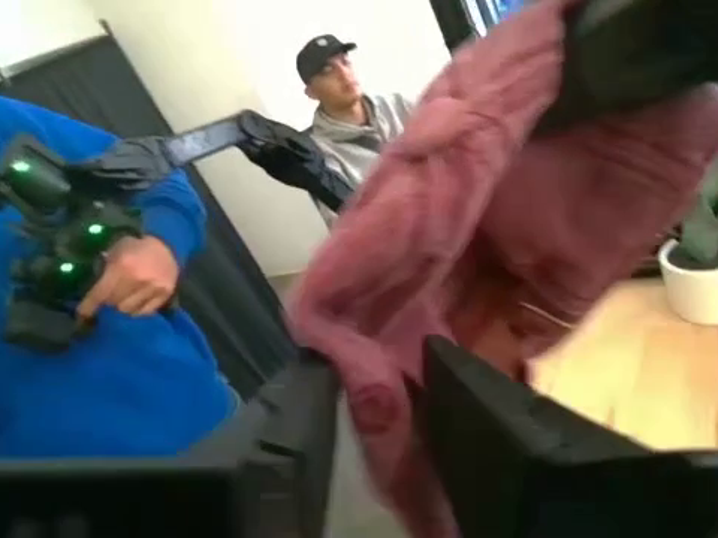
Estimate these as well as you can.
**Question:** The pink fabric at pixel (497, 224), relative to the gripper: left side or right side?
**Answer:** right

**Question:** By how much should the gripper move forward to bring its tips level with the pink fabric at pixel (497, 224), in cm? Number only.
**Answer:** 5.4

